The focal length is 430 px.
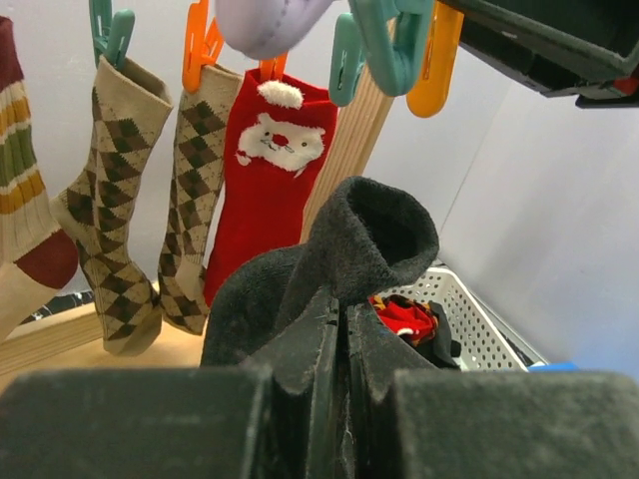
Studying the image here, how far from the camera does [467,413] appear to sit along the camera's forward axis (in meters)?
0.030

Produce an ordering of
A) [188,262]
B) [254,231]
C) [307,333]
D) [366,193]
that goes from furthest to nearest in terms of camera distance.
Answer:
[188,262] > [254,231] > [366,193] > [307,333]

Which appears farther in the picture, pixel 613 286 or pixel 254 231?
pixel 613 286

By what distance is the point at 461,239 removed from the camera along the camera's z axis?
914mm

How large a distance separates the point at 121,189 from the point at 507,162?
0.696 m

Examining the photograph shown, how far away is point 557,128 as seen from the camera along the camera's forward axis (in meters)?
0.714

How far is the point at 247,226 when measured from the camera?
35.9cm

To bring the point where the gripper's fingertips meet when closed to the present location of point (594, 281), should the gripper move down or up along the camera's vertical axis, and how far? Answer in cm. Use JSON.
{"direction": "down", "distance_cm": 5.1}

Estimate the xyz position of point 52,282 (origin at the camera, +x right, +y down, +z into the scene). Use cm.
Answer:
(-23.0, 3.8, 38.6)

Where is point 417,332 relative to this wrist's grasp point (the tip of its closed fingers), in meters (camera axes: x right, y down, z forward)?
(0.120, 0.102, 0.402)

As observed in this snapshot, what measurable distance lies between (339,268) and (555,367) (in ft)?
2.357

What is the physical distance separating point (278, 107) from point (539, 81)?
17.6 centimetres

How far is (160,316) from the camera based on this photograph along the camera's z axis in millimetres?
463

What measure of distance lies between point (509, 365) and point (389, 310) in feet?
0.573

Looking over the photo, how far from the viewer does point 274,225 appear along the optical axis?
1.181ft

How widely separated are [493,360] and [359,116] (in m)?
0.391

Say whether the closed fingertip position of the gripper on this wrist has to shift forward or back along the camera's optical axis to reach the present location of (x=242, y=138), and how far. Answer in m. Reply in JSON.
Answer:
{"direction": "forward", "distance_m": 0.170}

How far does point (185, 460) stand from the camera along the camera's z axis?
30mm

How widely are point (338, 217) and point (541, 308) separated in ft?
2.496

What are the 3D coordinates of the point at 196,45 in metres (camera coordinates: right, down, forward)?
(-0.083, -0.133, 0.301)

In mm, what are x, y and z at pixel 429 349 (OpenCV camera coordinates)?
(150, 149, 573)

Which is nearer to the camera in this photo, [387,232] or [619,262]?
[387,232]

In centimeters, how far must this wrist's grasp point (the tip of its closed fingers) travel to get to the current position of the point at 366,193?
3.8

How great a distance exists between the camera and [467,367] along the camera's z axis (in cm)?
63.5

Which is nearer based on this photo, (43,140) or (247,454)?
(247,454)

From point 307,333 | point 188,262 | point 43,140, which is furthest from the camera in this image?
point 43,140

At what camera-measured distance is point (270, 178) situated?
0.334 meters
